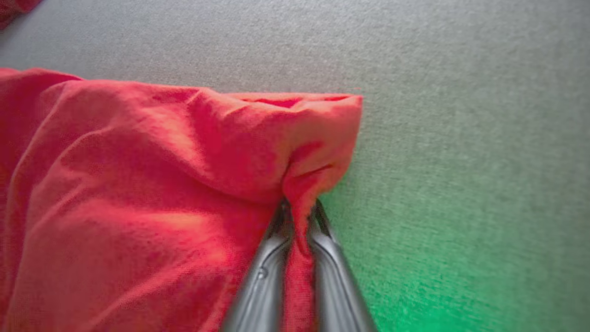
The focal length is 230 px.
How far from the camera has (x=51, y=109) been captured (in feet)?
0.342

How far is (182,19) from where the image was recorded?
16.8 cm

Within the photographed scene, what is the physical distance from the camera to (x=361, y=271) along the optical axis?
9.4 cm

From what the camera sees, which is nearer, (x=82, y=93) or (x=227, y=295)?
(x=227, y=295)

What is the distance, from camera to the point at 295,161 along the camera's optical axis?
0.286ft

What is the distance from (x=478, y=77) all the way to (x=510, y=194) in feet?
0.188

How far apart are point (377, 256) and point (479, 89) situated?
3.58 inches

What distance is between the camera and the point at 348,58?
0.410ft

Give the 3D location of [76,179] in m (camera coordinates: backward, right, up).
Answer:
(-0.091, -0.090, -0.005)

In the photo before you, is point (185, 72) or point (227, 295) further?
point (185, 72)

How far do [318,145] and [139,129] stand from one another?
7.2cm

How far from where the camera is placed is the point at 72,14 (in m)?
0.216

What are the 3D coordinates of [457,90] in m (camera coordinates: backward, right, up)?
(-0.107, 0.076, 0.036)

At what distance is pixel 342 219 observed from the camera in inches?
3.92

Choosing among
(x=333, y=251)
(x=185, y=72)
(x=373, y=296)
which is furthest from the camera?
(x=185, y=72)

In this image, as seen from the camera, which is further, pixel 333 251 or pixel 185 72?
pixel 185 72

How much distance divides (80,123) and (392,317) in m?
0.154

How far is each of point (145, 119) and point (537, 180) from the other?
6.35 inches

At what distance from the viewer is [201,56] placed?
14.8 centimetres

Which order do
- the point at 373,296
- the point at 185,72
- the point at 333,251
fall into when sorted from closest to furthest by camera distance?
the point at 333,251, the point at 373,296, the point at 185,72

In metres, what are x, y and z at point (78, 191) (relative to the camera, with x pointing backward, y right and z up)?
(-0.090, -0.088, -0.010)

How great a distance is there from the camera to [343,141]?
8.8cm

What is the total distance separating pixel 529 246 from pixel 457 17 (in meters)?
0.120
